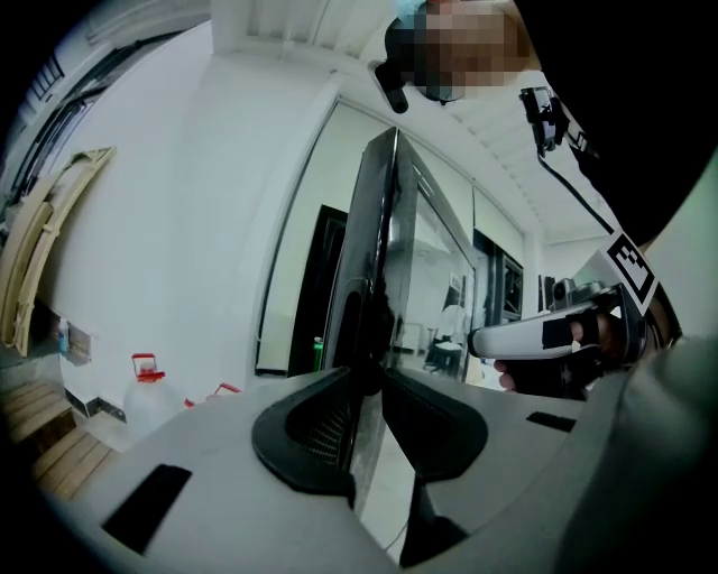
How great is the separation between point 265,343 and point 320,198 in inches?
34.08

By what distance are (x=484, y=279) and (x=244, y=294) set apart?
2611 mm

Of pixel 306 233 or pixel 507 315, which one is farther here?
pixel 507 315

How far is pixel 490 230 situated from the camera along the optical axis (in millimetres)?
1780

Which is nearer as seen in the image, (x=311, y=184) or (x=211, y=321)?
(x=211, y=321)

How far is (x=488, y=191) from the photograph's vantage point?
5.786 feet

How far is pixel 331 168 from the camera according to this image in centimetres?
96.9

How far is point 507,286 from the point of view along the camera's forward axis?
7.067 feet

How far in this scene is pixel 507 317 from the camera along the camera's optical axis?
2.14m

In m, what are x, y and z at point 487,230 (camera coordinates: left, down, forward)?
(-1.554, -0.693, 1.743)

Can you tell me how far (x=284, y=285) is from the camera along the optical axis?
0.83 meters

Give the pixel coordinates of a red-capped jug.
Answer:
(147, 398)

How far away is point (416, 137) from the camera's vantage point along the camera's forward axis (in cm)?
129.7

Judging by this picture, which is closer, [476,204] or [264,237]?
[264,237]

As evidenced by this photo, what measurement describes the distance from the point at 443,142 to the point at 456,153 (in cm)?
19.5

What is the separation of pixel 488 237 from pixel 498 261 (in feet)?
1.84

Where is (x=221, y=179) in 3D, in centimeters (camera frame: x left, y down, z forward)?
(65.2, -50.2, 58.1)

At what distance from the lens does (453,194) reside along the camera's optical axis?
1484mm
